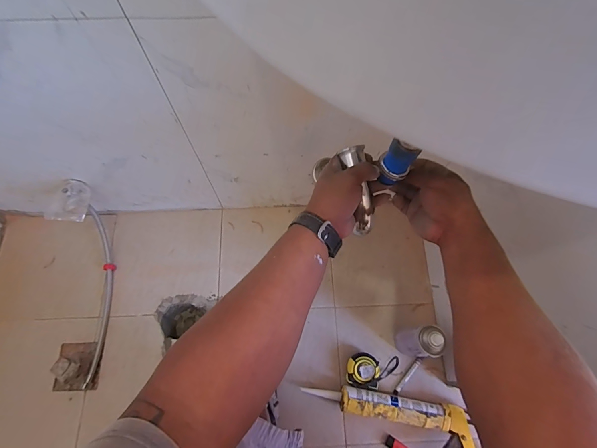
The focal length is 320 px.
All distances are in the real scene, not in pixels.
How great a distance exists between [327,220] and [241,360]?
17.6 centimetres

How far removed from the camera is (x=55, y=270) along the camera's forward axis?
879mm

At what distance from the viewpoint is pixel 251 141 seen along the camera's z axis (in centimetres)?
62.9

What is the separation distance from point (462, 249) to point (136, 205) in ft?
2.745

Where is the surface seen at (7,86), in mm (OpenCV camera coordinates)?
(-443, -209, 486)

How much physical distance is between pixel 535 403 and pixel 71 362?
2.886 feet

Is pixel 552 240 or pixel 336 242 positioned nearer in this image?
pixel 336 242

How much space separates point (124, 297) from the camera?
2.772 feet

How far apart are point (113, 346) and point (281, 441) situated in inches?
25.48

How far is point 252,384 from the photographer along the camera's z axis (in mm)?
293

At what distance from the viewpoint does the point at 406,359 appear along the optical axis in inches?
30.90

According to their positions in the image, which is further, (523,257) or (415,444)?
(415,444)

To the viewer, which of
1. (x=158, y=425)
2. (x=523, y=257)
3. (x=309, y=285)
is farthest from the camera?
(x=523, y=257)

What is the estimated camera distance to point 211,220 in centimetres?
91.0

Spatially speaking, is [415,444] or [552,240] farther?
[415,444]

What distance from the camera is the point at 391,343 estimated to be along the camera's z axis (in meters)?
0.792

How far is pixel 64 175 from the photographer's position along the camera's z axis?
0.730 meters

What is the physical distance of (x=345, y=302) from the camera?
2.751 ft

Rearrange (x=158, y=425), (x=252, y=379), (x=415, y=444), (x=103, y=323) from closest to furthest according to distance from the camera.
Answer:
(x=158, y=425) < (x=252, y=379) < (x=415, y=444) < (x=103, y=323)

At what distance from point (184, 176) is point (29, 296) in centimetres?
56.4

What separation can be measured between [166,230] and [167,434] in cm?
71.4

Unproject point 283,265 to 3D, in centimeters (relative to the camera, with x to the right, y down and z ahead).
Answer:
(-1.6, 4.5, 34.7)

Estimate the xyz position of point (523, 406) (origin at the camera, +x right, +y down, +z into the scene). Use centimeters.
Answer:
(17.8, 14.5, 25.4)
